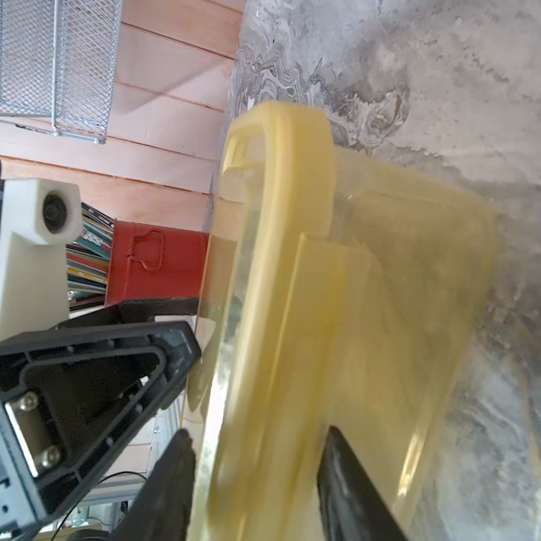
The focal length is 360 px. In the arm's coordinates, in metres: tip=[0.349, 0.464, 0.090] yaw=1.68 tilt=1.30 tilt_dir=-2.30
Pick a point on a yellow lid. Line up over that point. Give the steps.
Yellow lid: at (320, 350)
Going straight down, the gripper lands at: (460, 435)
Error right in the image ~ 0.030 m (measured parallel to the ground, though from here the point appears left of the landing spot)
Error up in the image ~ 0.022 m
Image right, in the arm's axes = (cos(yaw), sin(yaw)) = (cos(1.68), sin(1.68)) = (-0.109, 0.994)
Image up, in the arm's axes = (-sin(yaw), cos(yaw)) = (-0.994, -0.109)
Move = error right * image right + error up * image up = 0.030 * (-0.109, 0.994) + 0.022 * (-0.994, -0.109) = (-0.025, 0.027) m
New position = tip + move = (0.349, 0.464) + (-0.025, 0.027) = (0.324, 0.491) m
Length of the move = sqrt((-0.025)**2 + 0.027**2) = 0.037 m
Lined up already (within 0.02 m)? 0.037 >= 0.02, so no
